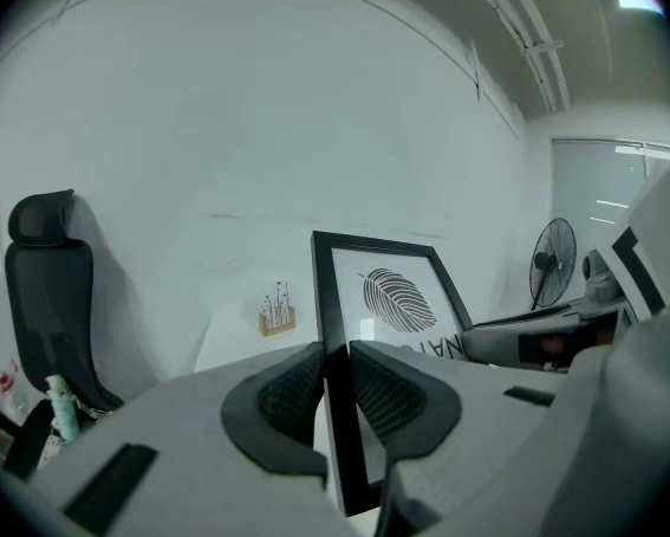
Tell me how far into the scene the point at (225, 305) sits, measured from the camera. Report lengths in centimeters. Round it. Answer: Roughly 53 centimeters from the viewpoint.
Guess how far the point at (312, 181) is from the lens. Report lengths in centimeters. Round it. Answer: It's about 52 centimeters away.
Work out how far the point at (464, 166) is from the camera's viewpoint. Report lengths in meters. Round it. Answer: About 0.77 meters from the camera.
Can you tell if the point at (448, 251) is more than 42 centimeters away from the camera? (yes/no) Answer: yes
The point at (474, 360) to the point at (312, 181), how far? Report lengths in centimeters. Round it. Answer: About 57 centimeters.
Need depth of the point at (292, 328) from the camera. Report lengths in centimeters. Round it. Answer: 54 centimeters or so.
